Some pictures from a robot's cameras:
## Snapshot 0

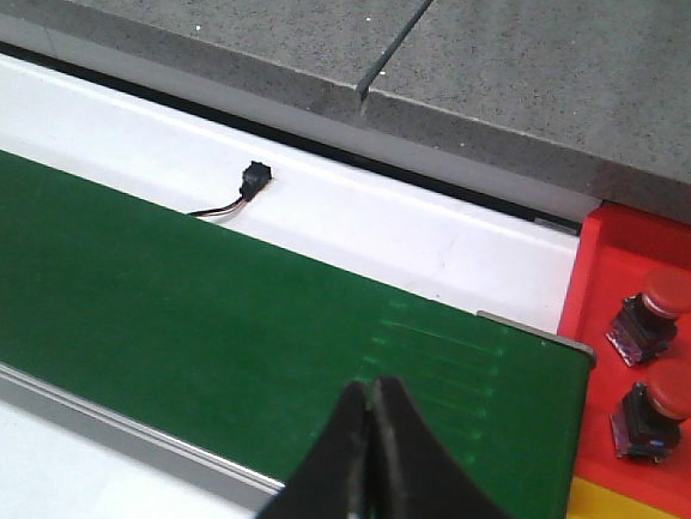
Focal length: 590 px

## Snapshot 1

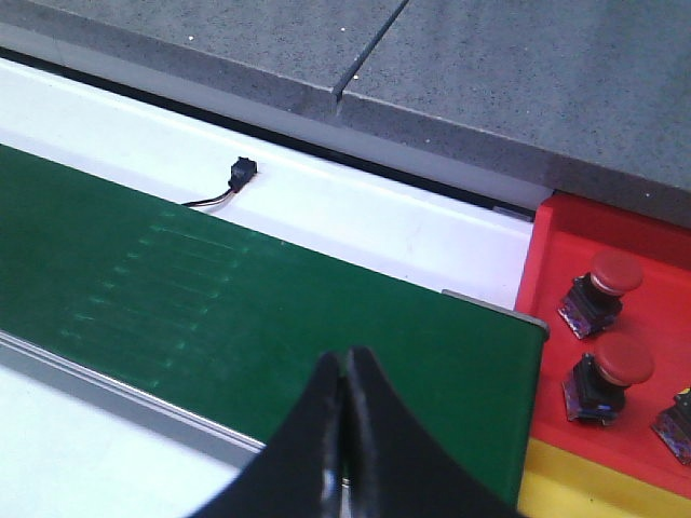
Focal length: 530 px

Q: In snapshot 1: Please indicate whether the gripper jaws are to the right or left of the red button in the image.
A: left
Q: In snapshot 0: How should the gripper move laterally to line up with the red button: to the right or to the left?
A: right
